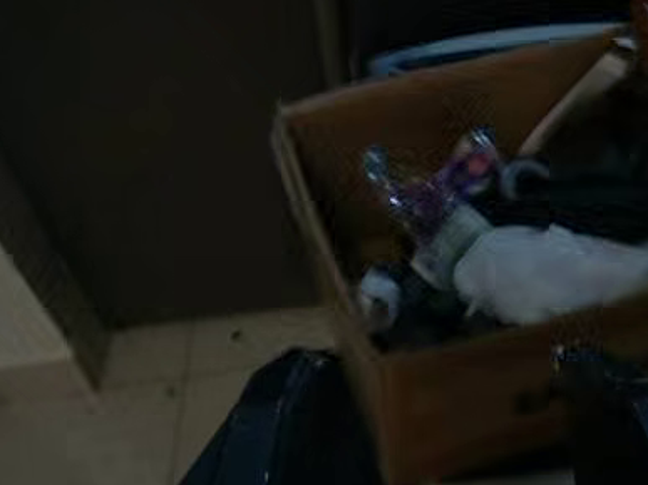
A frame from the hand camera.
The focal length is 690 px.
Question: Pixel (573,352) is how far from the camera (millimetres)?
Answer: About 105 millimetres from the camera.

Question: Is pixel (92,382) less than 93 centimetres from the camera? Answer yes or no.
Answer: no

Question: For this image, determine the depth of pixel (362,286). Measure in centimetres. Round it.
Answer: Depth: 57 centimetres.

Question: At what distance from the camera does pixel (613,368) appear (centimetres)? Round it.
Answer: 9 centimetres, roughly.

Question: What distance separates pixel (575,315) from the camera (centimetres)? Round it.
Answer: Approximately 42 centimetres.

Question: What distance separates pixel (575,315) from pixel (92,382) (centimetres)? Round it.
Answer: 101 centimetres

